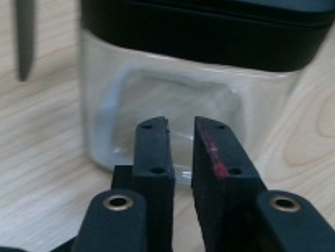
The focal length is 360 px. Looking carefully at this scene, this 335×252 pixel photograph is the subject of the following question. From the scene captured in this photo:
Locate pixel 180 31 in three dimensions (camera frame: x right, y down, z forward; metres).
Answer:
(0.003, -0.025, 0.094)

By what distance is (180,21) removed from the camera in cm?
9.2

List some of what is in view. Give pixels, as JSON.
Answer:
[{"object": "jar", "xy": [192, 85]}]

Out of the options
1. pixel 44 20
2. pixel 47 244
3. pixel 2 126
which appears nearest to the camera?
pixel 47 244

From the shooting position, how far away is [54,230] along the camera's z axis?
0.425ft

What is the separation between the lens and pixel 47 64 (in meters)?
0.189

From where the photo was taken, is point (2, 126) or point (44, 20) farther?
point (44, 20)

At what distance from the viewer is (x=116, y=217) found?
66 millimetres

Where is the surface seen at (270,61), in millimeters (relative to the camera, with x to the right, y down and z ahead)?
(28, -18, 101)

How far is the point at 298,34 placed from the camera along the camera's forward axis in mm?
95

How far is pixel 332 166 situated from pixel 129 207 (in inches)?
5.18

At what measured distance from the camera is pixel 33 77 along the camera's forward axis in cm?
18.0

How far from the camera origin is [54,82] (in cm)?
18.0

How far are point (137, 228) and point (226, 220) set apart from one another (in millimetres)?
23

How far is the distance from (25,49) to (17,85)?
5.1 centimetres

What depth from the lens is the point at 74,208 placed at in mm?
136

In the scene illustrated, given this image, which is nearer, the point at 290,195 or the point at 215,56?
the point at 290,195

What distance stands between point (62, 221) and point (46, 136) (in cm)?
4.3
